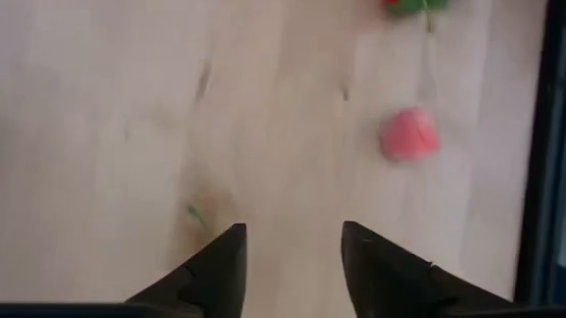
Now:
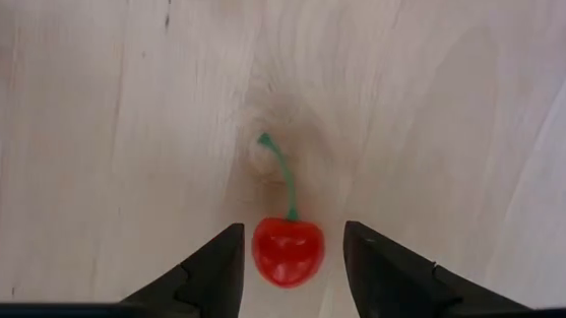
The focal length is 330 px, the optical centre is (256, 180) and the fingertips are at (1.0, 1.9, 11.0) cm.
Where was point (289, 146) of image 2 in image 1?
[208, 214]
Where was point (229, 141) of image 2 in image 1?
[173, 206]
